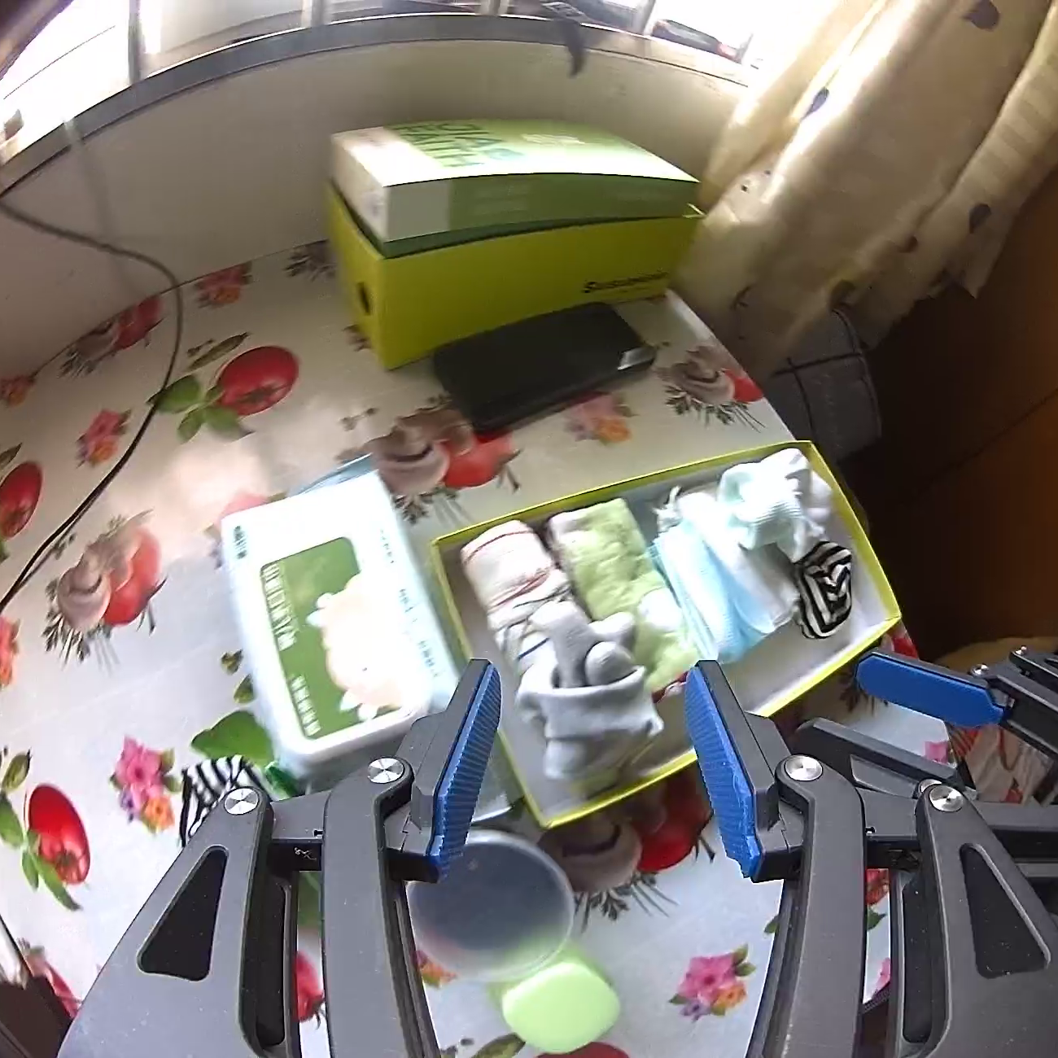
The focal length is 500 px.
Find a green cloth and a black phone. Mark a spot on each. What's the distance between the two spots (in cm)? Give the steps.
Green cloth: at (598, 541), depth ≈ 25.8 cm
Black phone: at (503, 376), depth ≈ 33.1 cm
Offset across the image ≈ 13.2 cm
Depth offset = 33.1 − 25.8 = 7.3 cm
Straight-line distance = √(offset across the image² + depth offset²) = √(13.2² + 7.3²) = 15.1 cm
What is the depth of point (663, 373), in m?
0.39
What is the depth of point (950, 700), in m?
0.14
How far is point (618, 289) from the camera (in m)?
0.39
